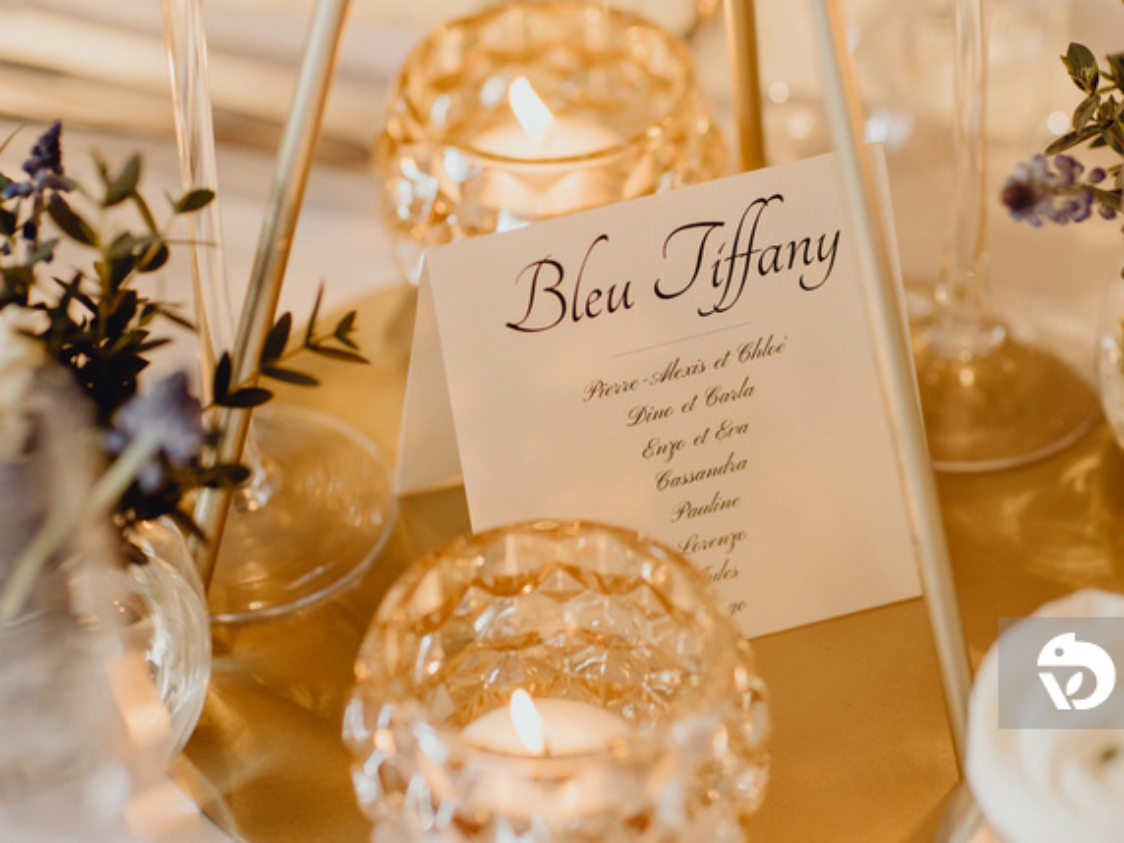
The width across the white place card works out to 130 millimetres.
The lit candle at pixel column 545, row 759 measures 34 millimetres across.
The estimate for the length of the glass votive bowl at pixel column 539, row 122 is 96 millimetres.
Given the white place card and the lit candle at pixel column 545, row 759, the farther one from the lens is the white place card.
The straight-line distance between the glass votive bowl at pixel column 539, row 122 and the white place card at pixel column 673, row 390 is 120 millimetres.
